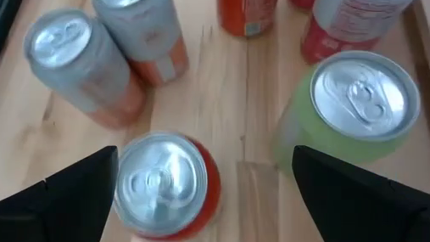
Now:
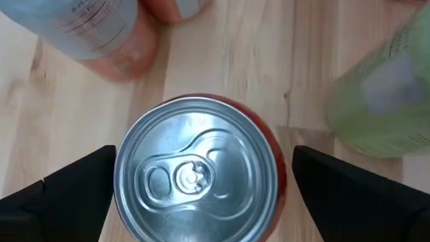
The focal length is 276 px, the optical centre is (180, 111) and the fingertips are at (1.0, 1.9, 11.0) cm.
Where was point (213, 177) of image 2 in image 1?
[170, 182]
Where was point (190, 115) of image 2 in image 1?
[158, 145]
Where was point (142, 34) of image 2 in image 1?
[134, 93]
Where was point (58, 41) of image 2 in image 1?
[74, 99]
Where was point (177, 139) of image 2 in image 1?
[149, 159]
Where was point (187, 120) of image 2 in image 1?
[156, 148]
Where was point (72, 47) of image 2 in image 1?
[83, 104]
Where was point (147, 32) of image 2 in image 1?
[138, 92]
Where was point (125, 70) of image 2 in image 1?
[120, 120]
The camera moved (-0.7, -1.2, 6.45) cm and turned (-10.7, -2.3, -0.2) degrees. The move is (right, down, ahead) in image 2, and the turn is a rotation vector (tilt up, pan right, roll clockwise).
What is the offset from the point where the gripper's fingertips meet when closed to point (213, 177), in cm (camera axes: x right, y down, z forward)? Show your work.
Same point in image 1: (170, 182)
Lens distortion: small
Corrected for the turn = (170, 182) rotated by (10.7, 2.3, 0.2) degrees = (181, 129)
Disparity in y = 129 - 177 = -48 px
Pixels from centre = 129 - 111 = 18 px
Depth = (focal length * move down - pixels from centre * move ahead) / disparity = (276 * (-1.2) - 18 * 6.45) / (-48) = (-331.2 - 116.1) / (-48) = -447.3 / (-48) = 9.3 cm
Right of the camera = (x - centre x) * depth / focal length = (213 - 180) * 9.3 / 276 = 1.1 cm
Down from the camera = (y - centre y) * depth / focal length = (177 - 111) * 9.3 / 276 = 2.2 cm
From the fingertips = (right, down, depth) - fingertips = (1.1, 2.2, 9.3) - (1.0, 1.9, 11.0) = (0.1, 0.3, -1.7) cm
Is that point where the fingertips would close? yes
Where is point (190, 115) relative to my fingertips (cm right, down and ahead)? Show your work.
Same point in image 1: (158, 145)
Lens distortion: small
Corrected for the turn = (158, 145) rotated by (10.7, 2.3, 0.2) degrees = (169, 93)
Disparity in y = 93 - 115 = -22 px
Pixels from centre = 93 - 111 = -18 px
Depth = (focal length * move down - pixels from centre * move ahead) / disparity = (276 * (-1.2) - (-18) * 6.45) / (-22) = (-331.2 - (-116.1)) / (-22) = -215.1 / (-22) = 9.8 cm
Right of the camera = (x - centre x) * depth / focal length = (190 - 180) * 9.8 / 276 = 0.4 cm
Down from the camera = (y - centre y) * depth / focal length = (115 - 111) * 9.8 / 276 = 0.1 cm
From the fingertips = (right, down, depth) - fingertips = (0.4, 0.1, 9.8) - (1.0, 1.9, 11.0) = (-0.6, -1.8, -1.2) cm
Is that point where the fingertips would close? no
